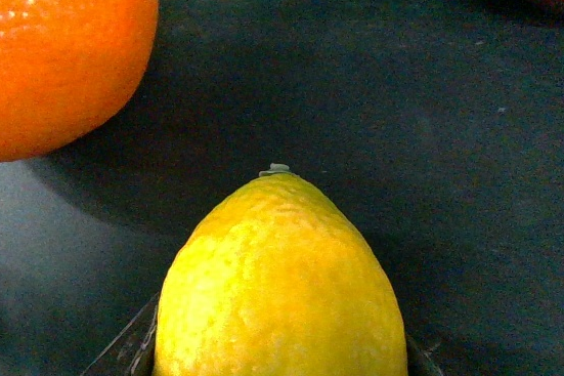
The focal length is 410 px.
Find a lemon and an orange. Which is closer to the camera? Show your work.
Lemon: at (277, 325), depth: about 6.5 cm
Orange: at (23, 48), depth: about 8.7 cm
Depths: 6.5 < 8.7
Closer to the camera: lemon
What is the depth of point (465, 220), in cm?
12.2
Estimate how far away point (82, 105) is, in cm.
10.2
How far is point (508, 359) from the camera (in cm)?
11.1
